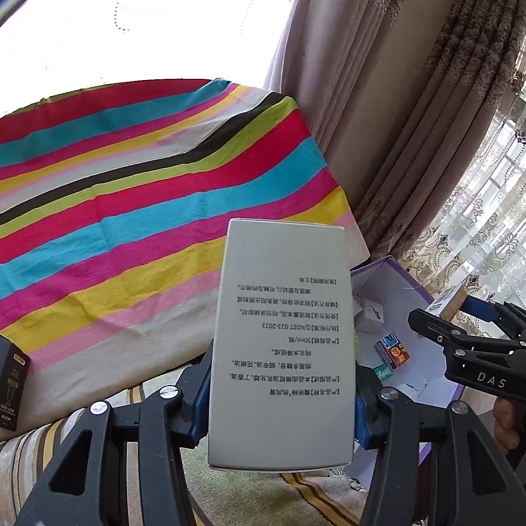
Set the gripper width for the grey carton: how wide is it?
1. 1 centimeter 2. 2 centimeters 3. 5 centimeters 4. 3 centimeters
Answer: 3
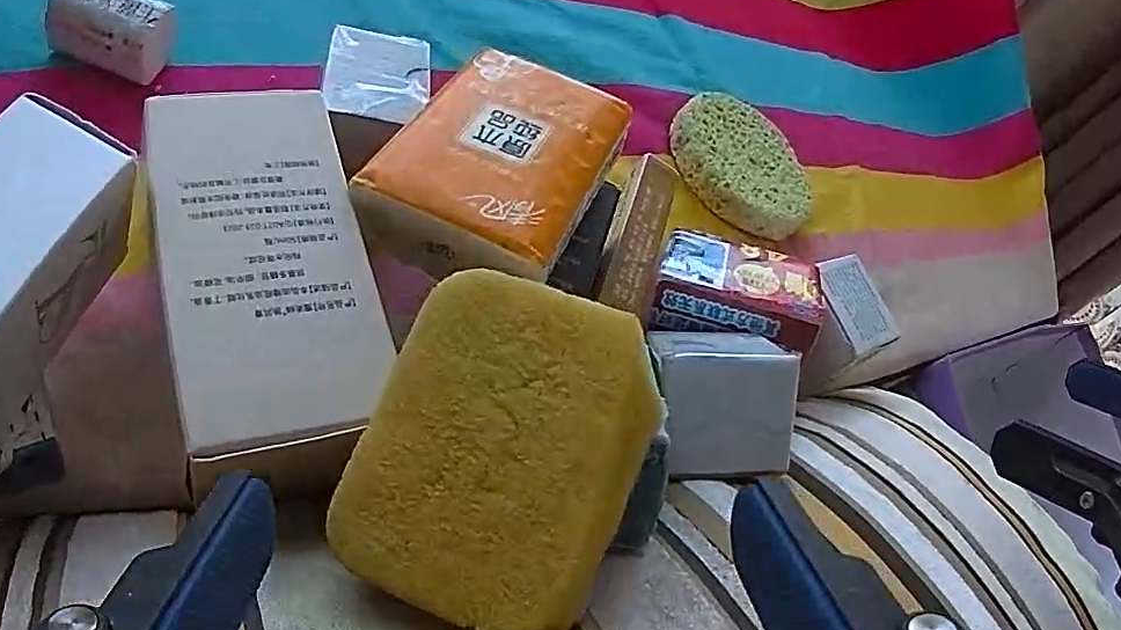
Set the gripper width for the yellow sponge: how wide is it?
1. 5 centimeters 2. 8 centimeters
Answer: 1
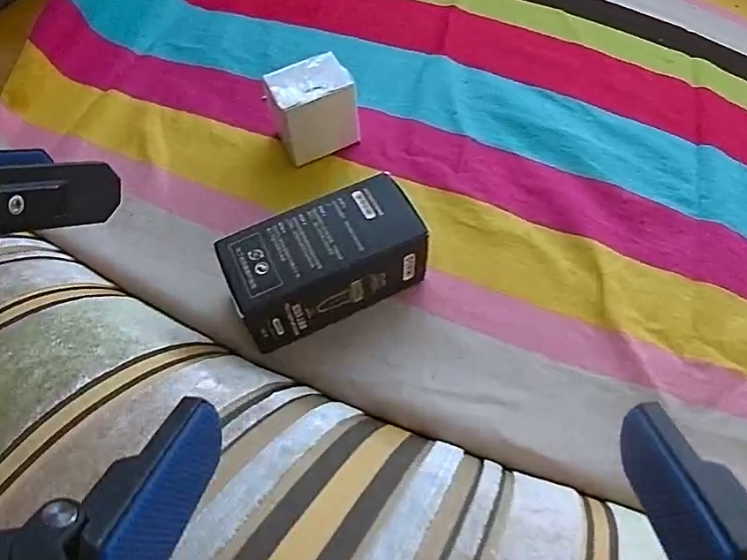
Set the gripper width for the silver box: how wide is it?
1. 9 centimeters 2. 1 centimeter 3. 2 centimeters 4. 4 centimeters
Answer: 4
